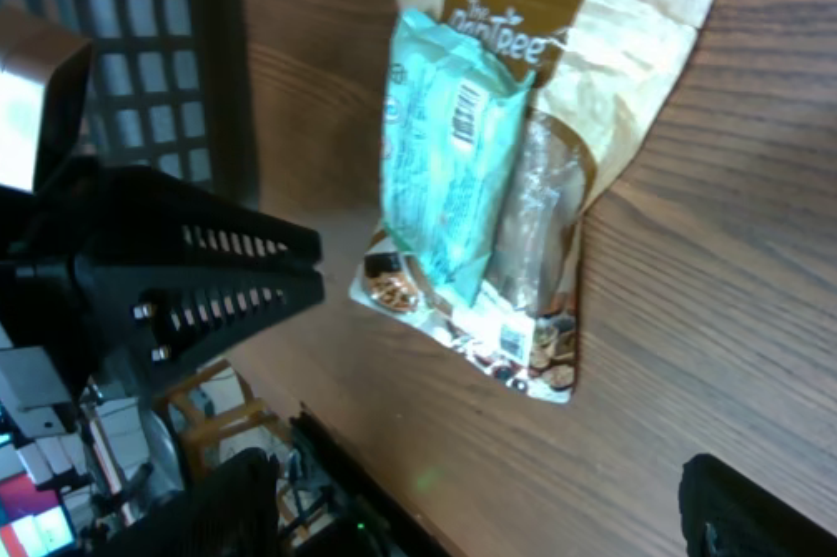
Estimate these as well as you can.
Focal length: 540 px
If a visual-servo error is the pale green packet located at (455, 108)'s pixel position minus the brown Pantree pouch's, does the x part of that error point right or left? left
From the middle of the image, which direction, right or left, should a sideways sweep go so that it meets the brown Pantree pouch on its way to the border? right
